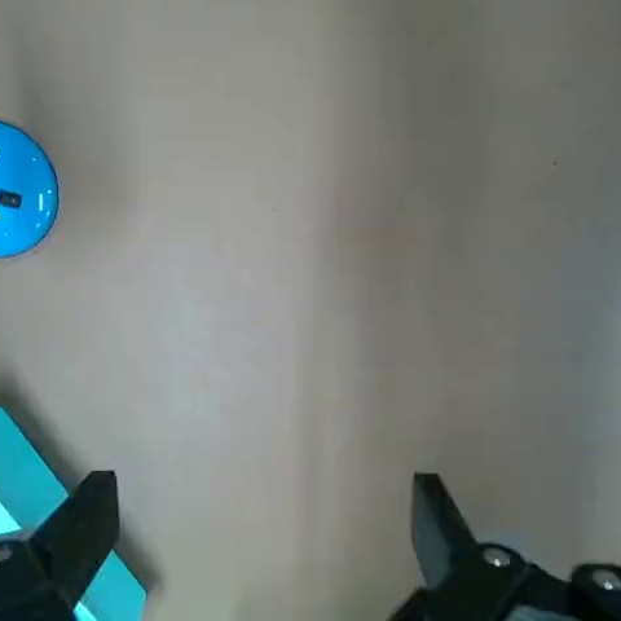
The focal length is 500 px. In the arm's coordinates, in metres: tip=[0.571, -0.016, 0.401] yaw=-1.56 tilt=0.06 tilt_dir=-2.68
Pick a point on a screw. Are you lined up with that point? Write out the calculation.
Screw: at (604, 578)
Where the gripper would land: (284, 298)
Offset right in the image ≈ 0.063 m
Offset up in the image ≈ 0.014 m, ignoring height (the point only appears below the landing spot because of the viewpoint)
Image right, in the arm's axes = (cos(yaw), sin(yaw)) = (cos(-1.56), sin(-1.56)) = (0.011, -1.000)
Image up, in the arm's axes = (-sin(yaw), cos(yaw)) = (1.000, 0.011)
Move = offset right * image right + offset up * image up = 0.063 * (0.011, -1.000) + 0.014 * (1.000, 0.011) = (0.015, -0.063) m
Goal = tip + move = (0.571, -0.016) + (0.015, -0.063) = (0.586, -0.079) m
Distance to move = sqrt(0.015^2 + (-0.063)^2) = 0.065 m
Lined up (within 0.02 m)? 0.065 >= 0.02, so no
